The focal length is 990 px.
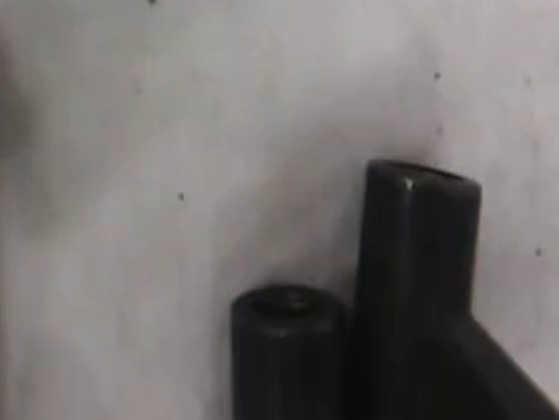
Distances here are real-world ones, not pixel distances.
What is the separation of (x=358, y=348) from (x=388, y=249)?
0.015 m

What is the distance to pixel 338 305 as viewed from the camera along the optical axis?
5.60 inches

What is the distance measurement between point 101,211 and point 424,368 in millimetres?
53

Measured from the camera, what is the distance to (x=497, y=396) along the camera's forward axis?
0.330 ft

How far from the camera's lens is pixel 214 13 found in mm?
133

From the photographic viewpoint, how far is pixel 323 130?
142 mm

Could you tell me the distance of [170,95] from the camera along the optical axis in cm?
13.5

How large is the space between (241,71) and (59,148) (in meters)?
0.027

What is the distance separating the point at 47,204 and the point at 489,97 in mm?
65

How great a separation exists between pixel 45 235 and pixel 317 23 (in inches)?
1.88

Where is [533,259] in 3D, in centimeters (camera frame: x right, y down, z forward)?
(3.8, 0.7, 15.7)

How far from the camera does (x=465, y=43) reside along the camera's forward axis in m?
0.144

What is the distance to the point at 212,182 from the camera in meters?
0.141

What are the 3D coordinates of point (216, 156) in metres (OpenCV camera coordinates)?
(-0.009, -0.007, 0.140)

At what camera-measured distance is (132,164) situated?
13.7 cm

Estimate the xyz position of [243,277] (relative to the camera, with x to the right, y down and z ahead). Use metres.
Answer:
(-0.005, 0.010, 0.146)

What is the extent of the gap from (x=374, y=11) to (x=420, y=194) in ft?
0.087

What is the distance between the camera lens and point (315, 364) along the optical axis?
135 mm
